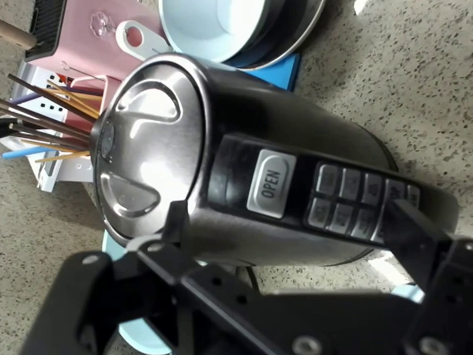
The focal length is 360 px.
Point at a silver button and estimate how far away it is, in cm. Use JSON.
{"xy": [328, 171], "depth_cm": 16.2}
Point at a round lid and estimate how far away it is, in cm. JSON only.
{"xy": [149, 129], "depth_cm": 20.0}
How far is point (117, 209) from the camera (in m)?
0.214
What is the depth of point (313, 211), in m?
0.161
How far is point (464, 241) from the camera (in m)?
0.120
